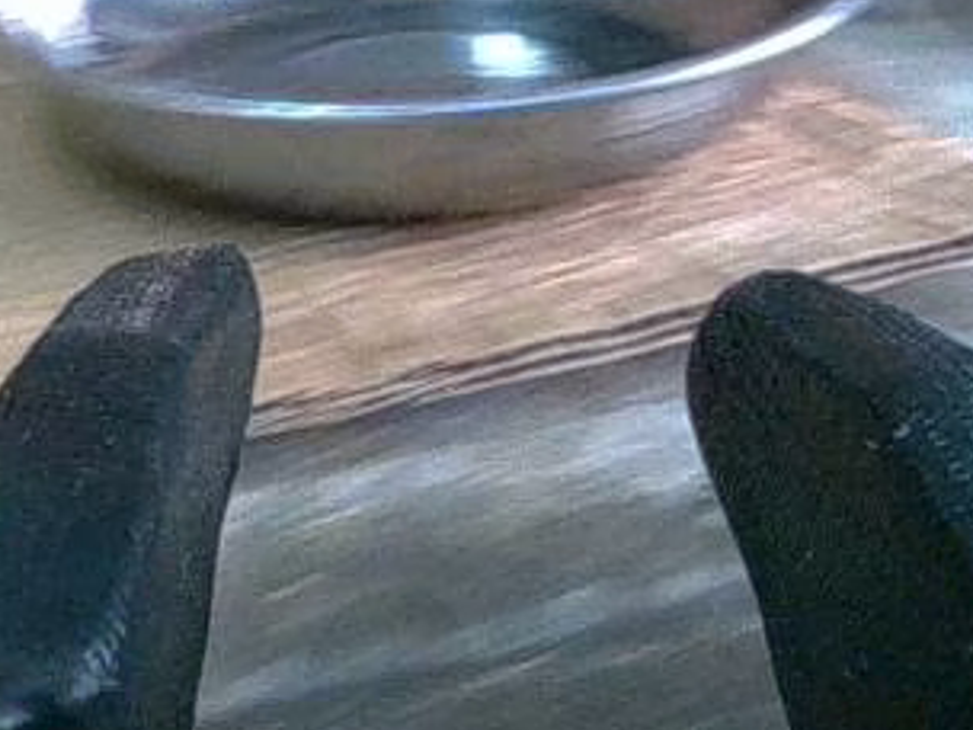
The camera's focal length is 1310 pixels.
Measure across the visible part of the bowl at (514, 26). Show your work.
Physical size ≈ 12.9 cm
Endpoints: (20, 55), (860, 7)
Size in the image = sqrt((860 - 20)^2 + (55 - 7)^2) = 841 px
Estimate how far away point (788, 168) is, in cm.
21.2
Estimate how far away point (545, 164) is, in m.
0.189
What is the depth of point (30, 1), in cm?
24.1
